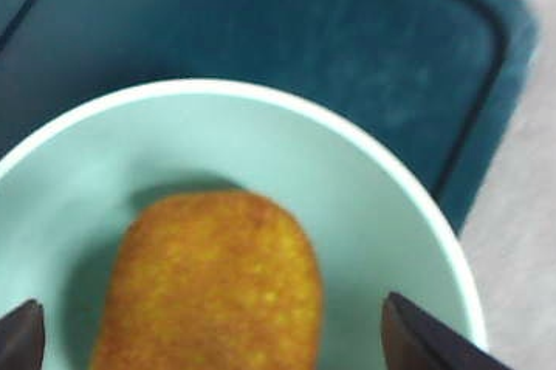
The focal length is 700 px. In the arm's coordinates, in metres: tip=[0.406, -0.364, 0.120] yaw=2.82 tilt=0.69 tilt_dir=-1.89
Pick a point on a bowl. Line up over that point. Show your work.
Bowl: pixel (37, 231)
Spot straight below the gripper: (222, 336)
Offset right in the picture ≈ -0.048 m
Offset up in the picture ≈ 0.027 m
Picture right, in the arm's axes = (cos(yaw), sin(yaw)) = (cos(2.82), sin(2.82)) = (-0.949, 0.316)
Picture up, in the arm's axes = (-sin(yaw), cos(yaw)) = (-0.316, -0.949)
Move = offset right · picture right + offset up · picture up = -0.048 · (-0.949, 0.316) + 0.027 · (-0.316, -0.949) = (0.037, -0.041) m
Goal = tip + move = (0.406, -0.364) + (0.037, -0.041) = (0.443, -0.405) m
Distance to move = √(0.037² + (-0.041)²) = 0.055 m
Lined up already (within 0.02 m)? 0.055 ≥ 0.02, so no
